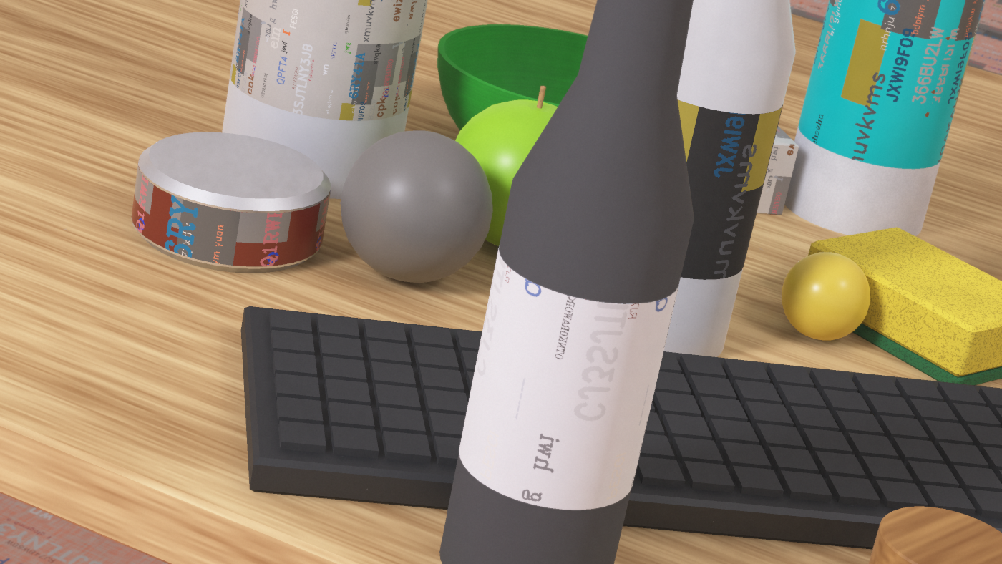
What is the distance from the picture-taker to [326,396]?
2.686 ft

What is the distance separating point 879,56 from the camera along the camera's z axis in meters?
1.09

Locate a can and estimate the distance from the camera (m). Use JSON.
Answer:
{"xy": [230, 202], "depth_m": 0.927}

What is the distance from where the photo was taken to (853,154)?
1111mm

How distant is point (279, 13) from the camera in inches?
39.79

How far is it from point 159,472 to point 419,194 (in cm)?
20.5

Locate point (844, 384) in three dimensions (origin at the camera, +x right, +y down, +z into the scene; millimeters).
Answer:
(142, 43, 909)

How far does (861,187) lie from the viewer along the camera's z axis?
111.6cm

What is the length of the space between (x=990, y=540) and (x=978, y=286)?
0.25 metres

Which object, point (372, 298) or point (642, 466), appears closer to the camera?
point (642, 466)

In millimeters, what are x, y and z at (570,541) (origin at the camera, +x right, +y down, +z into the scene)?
(23, 86, 724)

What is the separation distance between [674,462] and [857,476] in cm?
7.4

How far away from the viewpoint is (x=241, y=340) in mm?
878

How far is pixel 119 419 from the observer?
31.62 inches

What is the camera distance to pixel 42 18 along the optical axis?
1212 mm

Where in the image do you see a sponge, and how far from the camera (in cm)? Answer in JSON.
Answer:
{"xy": [927, 305], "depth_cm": 97.2}

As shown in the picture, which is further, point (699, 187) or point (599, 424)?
point (699, 187)

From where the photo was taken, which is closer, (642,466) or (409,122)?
(642,466)

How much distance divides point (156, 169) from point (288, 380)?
0.16 m
